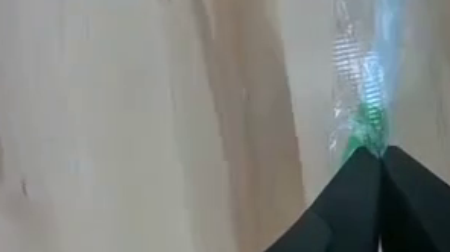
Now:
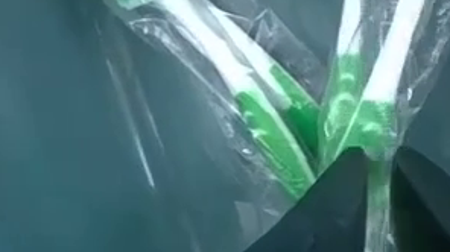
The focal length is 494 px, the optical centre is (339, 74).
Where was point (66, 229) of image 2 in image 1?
out of view
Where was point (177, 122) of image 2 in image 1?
out of view
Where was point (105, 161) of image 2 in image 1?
out of view
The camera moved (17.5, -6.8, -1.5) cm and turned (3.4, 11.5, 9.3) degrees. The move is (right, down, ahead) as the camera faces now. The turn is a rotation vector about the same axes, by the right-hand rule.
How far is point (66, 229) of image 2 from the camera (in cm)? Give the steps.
Same point in image 1: out of view, so can't triangulate
Depth ≈ 12.0 cm
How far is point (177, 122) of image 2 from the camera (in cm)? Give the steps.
Same point in image 1: out of view, so can't triangulate
Depth ≈ 15.5 cm
